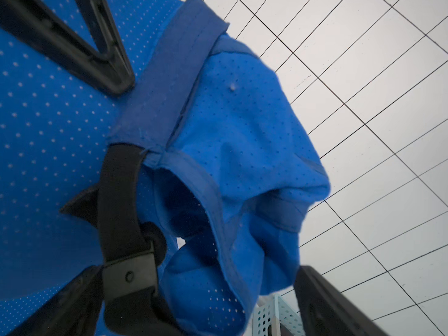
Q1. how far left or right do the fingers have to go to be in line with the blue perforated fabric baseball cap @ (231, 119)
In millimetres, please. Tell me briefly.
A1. Close to 15 millimetres to the right.

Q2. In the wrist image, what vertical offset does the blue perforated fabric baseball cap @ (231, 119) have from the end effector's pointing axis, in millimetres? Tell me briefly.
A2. About 60 millimetres up.

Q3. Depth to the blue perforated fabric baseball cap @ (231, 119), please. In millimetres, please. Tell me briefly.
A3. The blue perforated fabric baseball cap @ (231, 119) sits about 100 millimetres away.

